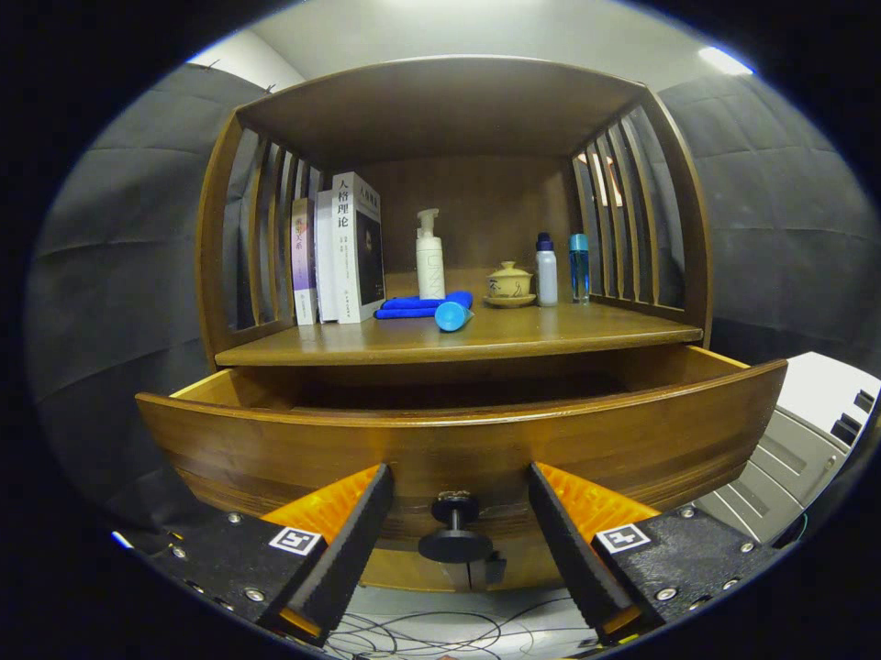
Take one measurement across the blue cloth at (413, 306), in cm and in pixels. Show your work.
Actual size ≈ 15.1 cm
Endpoints: (375, 311), (472, 300)
Apparent size = √((472 - 375)² + (311 - 300)²) = 98 px
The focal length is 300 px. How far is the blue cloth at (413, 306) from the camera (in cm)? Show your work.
Depth = focal length × actual size / apparent size = 300 × 15.1 / 98 = 46.2 cm
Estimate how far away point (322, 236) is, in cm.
40.2
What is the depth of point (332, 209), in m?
0.383
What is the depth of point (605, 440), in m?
0.139
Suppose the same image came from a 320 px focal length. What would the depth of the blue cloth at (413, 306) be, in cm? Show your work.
Depth = focal length × actual size / apparent size = 320 × 15.1 / 98 = 49.3 cm
